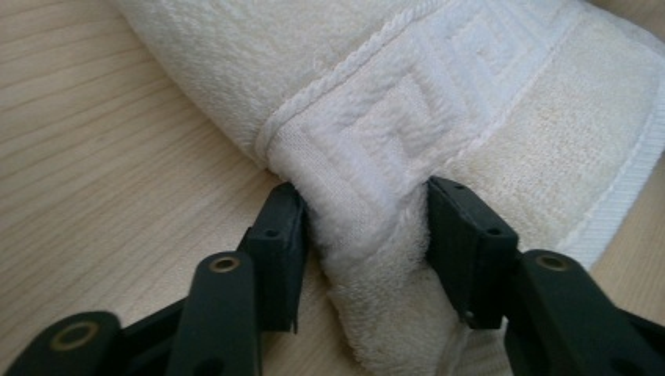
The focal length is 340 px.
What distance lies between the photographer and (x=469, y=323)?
0.251 feet

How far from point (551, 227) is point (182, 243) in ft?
0.35

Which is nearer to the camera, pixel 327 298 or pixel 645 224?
pixel 327 298

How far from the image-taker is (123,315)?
0.291 ft

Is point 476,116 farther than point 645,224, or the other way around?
point 645,224

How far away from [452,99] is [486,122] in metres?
0.02

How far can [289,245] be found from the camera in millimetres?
71

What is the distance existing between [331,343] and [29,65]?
0.431 feet

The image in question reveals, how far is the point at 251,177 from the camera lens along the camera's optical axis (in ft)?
0.37

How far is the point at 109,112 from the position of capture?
0.11m

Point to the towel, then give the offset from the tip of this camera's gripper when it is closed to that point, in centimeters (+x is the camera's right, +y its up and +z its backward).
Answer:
[439, 80], offset (2.2, 4.0, 1.2)

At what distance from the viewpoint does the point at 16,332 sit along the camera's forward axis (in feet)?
0.27

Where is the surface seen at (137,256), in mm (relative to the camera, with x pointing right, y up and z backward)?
(-55, -19, -95)

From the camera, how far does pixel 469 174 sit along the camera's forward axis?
0.10m

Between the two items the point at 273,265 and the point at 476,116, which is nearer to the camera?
the point at 273,265

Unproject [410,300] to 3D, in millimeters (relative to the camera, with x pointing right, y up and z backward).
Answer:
(20, -29, -87)

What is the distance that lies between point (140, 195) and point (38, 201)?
0.03 metres

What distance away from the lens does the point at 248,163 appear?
4.55 inches
